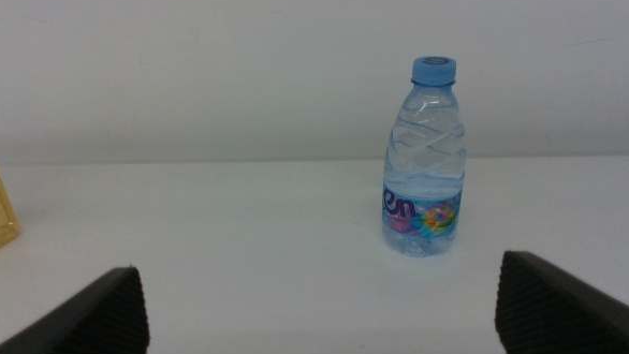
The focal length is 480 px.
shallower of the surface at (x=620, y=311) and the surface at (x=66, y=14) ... the surface at (x=620, y=311)
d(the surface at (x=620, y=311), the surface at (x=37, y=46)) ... 649mm
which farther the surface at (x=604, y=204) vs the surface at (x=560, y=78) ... the surface at (x=560, y=78)
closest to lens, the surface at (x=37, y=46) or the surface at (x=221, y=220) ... the surface at (x=221, y=220)
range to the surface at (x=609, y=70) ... 623mm
